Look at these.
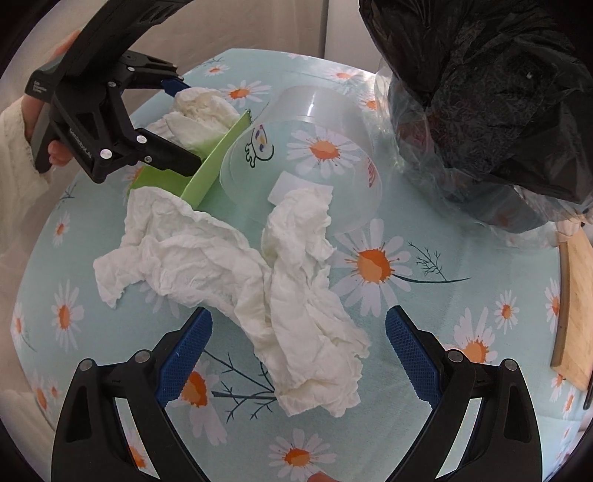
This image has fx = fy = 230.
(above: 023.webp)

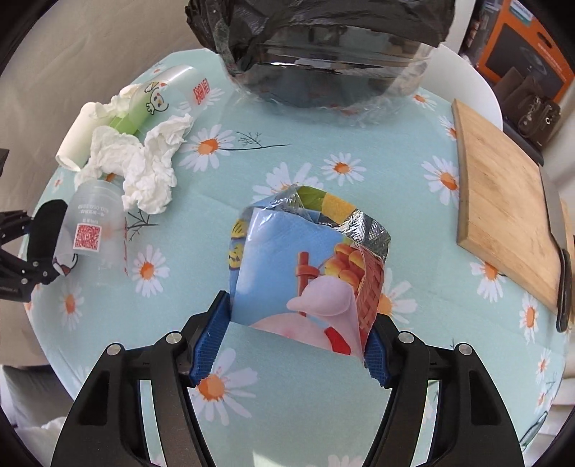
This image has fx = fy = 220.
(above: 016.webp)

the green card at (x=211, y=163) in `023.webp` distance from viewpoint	123 millimetres
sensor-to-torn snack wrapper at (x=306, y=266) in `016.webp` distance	94 millimetres
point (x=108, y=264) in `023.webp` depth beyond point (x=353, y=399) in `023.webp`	30 millimetres
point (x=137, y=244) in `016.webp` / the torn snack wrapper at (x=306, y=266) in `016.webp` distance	155 millimetres
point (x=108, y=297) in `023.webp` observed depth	123 millimetres
